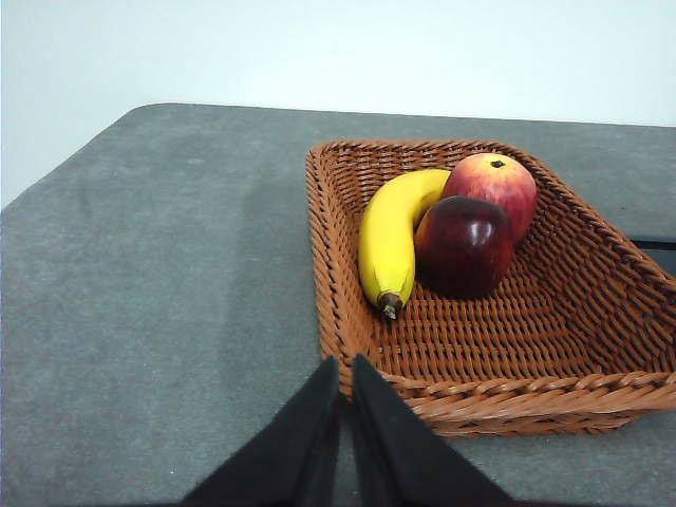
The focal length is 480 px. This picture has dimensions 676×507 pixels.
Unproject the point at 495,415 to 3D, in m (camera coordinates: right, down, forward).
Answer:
(0.058, 0.062, 0.186)

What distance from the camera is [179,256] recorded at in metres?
0.364

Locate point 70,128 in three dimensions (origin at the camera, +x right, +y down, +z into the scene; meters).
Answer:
(-0.398, -0.181, 0.696)

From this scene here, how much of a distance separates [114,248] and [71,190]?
121 mm

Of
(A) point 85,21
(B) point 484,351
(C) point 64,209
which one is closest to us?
(B) point 484,351

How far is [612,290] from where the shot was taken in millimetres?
284

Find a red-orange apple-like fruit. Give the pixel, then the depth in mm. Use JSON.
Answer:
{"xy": [491, 183], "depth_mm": 333}

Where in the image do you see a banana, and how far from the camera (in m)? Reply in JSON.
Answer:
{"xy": [393, 238], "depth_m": 0.308}

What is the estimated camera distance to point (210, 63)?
0.657m

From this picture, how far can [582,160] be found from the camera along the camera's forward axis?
582 millimetres

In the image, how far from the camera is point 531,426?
237mm

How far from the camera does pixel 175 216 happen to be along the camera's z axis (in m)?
0.414

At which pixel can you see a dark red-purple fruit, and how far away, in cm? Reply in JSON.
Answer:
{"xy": [464, 246], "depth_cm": 29.6}

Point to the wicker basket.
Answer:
(496,381)

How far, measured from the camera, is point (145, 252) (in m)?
0.364

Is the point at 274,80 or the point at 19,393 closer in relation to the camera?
the point at 19,393

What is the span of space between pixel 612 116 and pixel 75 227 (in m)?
0.711

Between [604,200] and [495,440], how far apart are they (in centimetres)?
34.5

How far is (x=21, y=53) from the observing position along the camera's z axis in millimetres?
639

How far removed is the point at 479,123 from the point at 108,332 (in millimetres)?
565

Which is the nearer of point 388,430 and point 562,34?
point 388,430
